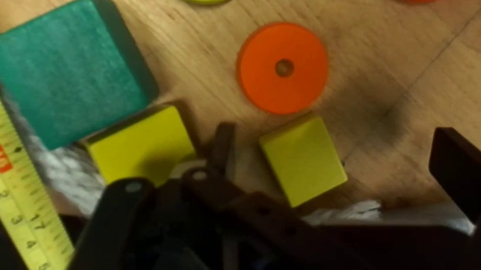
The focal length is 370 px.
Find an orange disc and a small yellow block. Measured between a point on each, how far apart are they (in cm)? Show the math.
Orange disc: at (282, 62), depth: about 15.0 cm
Small yellow block: at (298, 147), depth: about 15.1 cm
Gap in the image plane: about 3.6 cm
Depth gap = 15.1 - 15.0 = 0.1 cm
Distance = sqrt(gap in the image plane^2 + depth gap^2) = sqrt(3.6^2 + 0.1^2) = 3.6 cm
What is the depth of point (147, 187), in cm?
10.7
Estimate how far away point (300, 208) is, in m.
0.172
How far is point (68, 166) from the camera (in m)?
0.139
